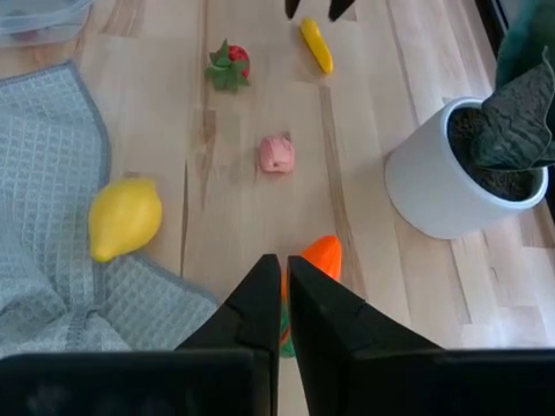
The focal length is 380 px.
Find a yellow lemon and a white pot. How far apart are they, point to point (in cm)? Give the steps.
Yellow lemon: pixel (125, 214), depth ~ 22.2 cm
White pot: pixel (444, 203), depth ~ 28.5 cm
Gap in the image plane ~ 21.9 cm
Depth gap = 28.5 - 22.2 = 6.3 cm
Total distance = sqrt(gap in the image plane**2 + depth gap**2) = sqrt(21.9**2 + 6.3**2) = 22.8 cm
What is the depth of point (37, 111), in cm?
27.1
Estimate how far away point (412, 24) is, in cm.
43.2
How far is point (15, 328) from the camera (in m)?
0.174
